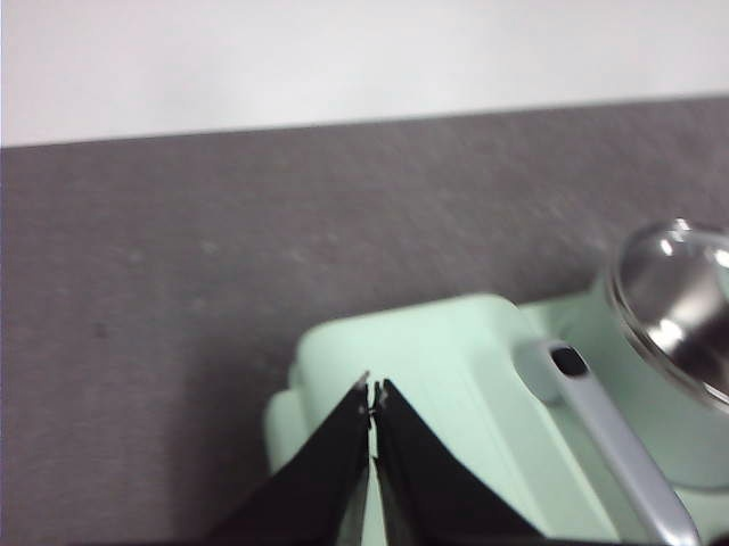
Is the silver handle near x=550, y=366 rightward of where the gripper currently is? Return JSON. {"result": true}
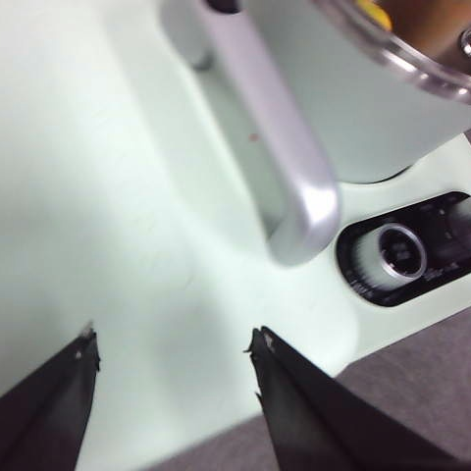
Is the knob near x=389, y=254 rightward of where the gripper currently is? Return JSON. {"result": true}
